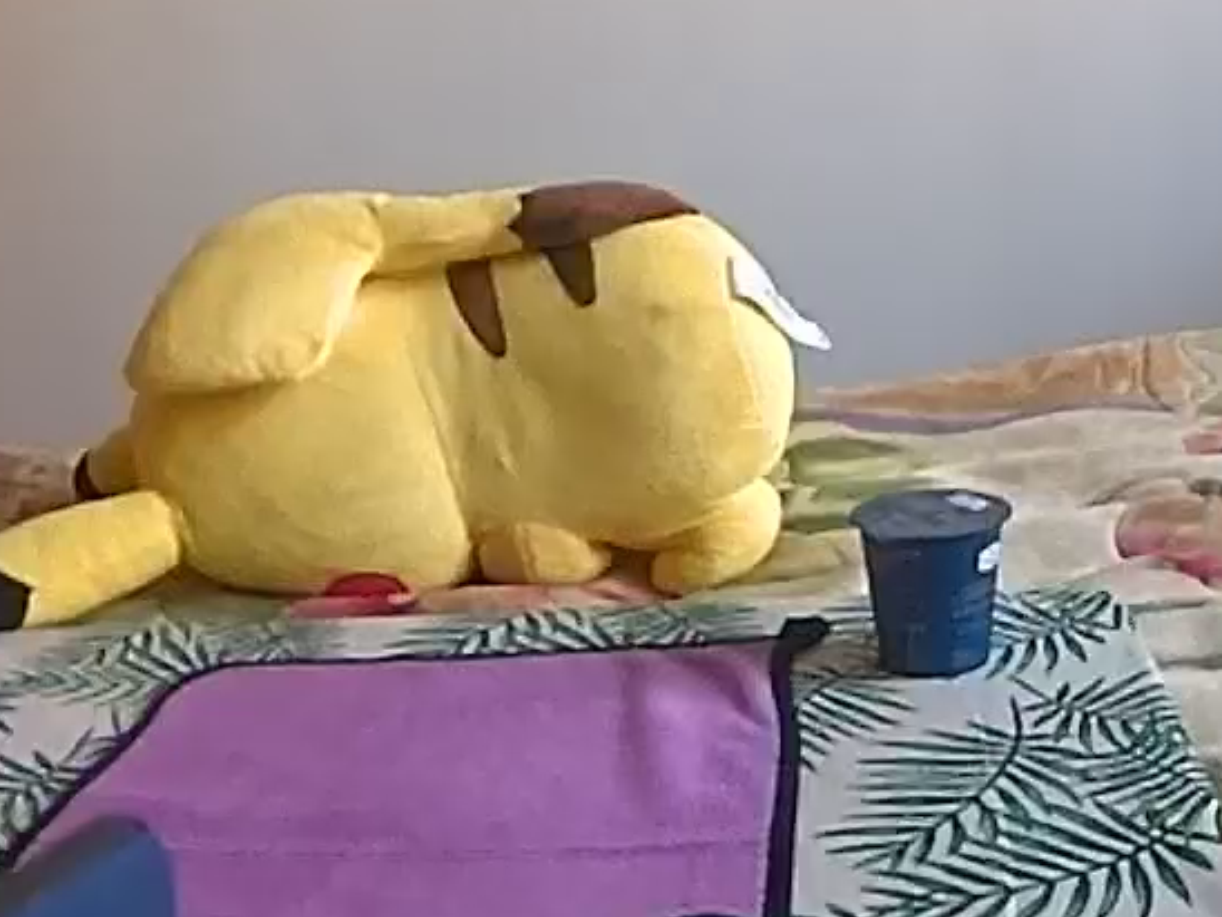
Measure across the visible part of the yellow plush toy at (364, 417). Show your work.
True size ≈ 21.2 cm
Endpoints: (353, 194), (373, 571)
Size in pixels = √((373 - 353)² + (571 - 194)²) = 378 px
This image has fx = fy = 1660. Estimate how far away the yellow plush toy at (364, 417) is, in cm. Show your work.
Distance from the camera = focal length × true size / size in pixels = 1660 × 21.2 / 378 = 93.1 cm
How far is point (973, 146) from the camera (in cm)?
183.1
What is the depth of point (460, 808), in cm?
58.6
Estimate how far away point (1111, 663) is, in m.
0.68
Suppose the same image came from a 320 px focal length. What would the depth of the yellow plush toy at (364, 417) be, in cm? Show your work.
Distance from the camera = focal length × true size / size in pixels = 320 × 21.2 / 378 = 17.9 cm
